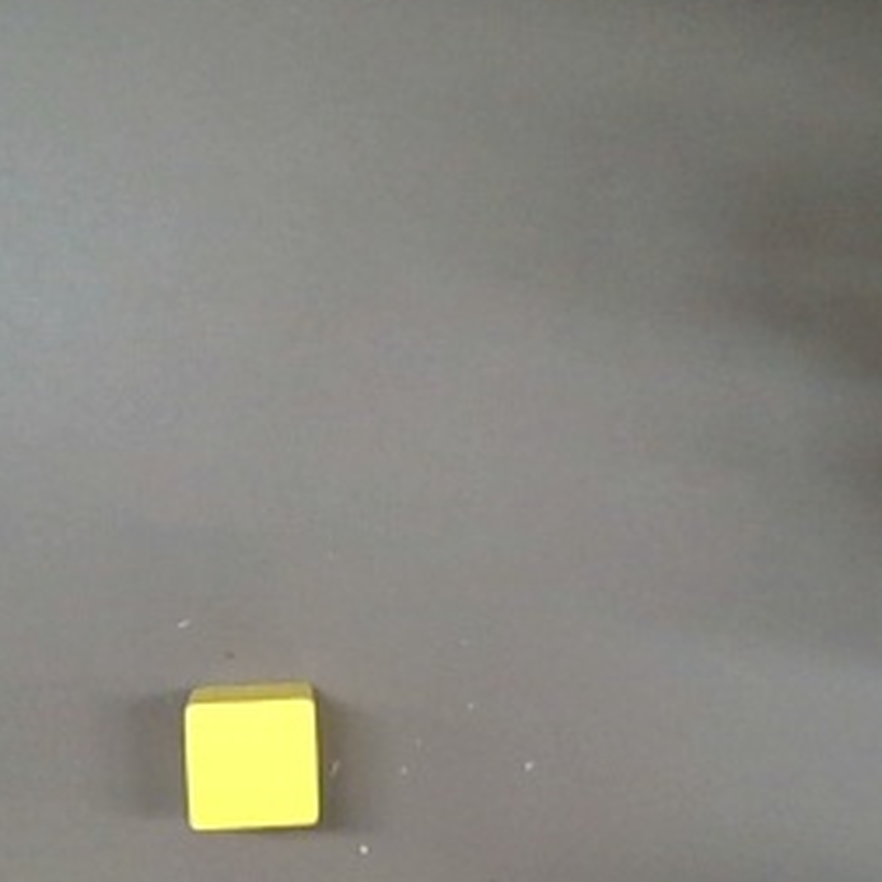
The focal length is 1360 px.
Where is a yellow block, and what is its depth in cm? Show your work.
Pixel: (253, 733)
Edge pixels: (252, 687), (252, 827)
Size in pixels = 827 − 687 = 140 px
Real size ≈ 5.4 cm
Depth = focal length × real size / size in pixels = 1360 × 5.4 / 140 = 52.5 cm
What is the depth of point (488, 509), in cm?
55.7
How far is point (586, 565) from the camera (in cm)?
55.9
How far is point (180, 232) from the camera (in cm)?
54.5
